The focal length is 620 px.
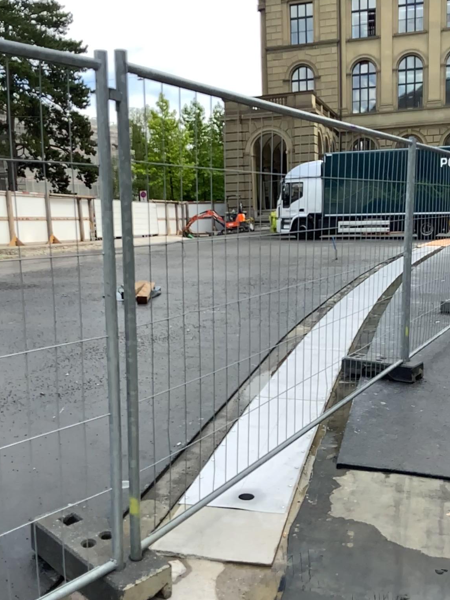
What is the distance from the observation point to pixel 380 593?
2.35m

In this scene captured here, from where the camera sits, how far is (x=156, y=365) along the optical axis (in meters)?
2.49

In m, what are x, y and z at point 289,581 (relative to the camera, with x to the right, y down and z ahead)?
(0.26, 1.14, 2.48)

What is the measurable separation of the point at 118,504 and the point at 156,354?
0.60m

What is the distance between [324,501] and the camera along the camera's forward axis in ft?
10.4

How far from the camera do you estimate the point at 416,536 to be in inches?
109

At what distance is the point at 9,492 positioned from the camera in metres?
1.94

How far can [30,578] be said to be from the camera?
2.11 metres

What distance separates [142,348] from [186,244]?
0.49 meters

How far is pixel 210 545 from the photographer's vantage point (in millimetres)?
2727

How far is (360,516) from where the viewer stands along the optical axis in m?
2.98

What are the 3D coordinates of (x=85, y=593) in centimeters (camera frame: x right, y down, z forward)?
(-51, 107, 224)

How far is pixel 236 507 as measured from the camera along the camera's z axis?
121 inches

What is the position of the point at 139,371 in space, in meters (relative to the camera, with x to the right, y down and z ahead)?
(-0.32, 0.27, 2.35)
